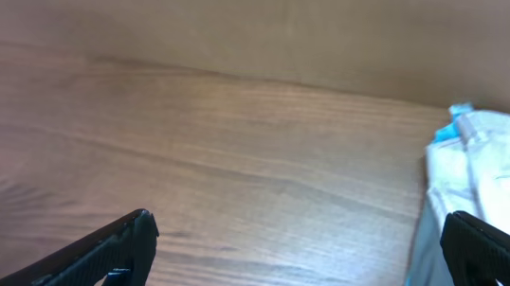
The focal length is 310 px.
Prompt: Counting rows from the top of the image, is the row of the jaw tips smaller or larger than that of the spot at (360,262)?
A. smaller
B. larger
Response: A

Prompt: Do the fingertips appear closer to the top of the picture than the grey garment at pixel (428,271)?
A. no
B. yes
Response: B

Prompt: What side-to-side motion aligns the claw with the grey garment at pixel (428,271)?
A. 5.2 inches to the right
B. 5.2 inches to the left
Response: A

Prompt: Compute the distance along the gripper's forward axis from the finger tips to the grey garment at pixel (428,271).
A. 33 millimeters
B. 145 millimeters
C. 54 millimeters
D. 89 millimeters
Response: B

